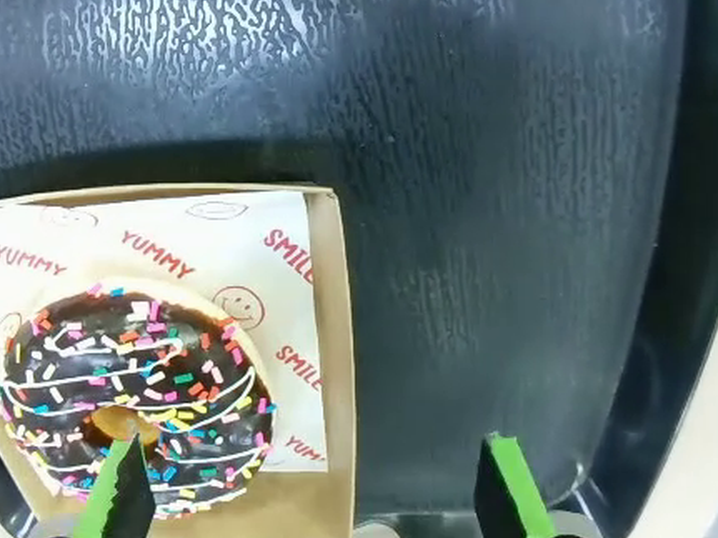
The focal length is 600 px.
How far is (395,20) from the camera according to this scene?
0.514ft

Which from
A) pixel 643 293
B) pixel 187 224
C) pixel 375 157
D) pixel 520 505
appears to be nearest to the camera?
pixel 520 505

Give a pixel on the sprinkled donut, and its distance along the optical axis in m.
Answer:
[132,375], 0.164 m

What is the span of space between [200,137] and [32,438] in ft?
0.374

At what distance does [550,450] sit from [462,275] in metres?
0.096

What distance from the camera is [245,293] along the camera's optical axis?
0.166 meters

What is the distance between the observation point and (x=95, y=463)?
7.09 inches

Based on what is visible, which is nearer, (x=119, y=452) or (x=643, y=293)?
(x=119, y=452)

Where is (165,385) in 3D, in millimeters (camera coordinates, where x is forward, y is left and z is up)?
(166, 56, -34)

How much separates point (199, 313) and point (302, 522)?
9.6 centimetres

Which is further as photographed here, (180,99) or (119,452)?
(180,99)

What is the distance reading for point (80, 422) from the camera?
0.561 ft

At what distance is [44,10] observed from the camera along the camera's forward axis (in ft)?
0.489

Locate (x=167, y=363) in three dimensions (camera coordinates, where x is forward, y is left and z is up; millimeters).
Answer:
(165, 54, -27)

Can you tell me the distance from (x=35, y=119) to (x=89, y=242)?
48 mm

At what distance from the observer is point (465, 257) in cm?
19.2

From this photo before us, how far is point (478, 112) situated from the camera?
170 mm

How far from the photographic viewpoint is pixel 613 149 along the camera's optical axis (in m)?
0.176
